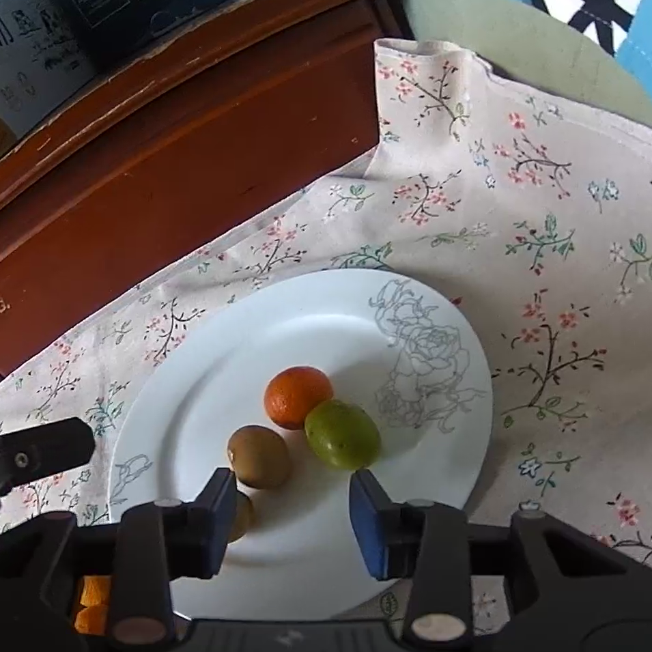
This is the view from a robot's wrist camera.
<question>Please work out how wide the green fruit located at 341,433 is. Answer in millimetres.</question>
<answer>roughly 34 mm</answer>
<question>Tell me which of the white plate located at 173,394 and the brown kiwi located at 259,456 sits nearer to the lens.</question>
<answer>the brown kiwi</answer>
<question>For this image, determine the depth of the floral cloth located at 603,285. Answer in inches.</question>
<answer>roughly 8.5 in</answer>
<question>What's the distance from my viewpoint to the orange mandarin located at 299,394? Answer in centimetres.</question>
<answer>roughly 22.9 cm</answer>
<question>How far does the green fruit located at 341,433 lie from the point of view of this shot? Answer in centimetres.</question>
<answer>roughly 20.7 cm</answer>
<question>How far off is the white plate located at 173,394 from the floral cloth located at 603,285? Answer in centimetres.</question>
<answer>roughly 24.7 cm</answer>
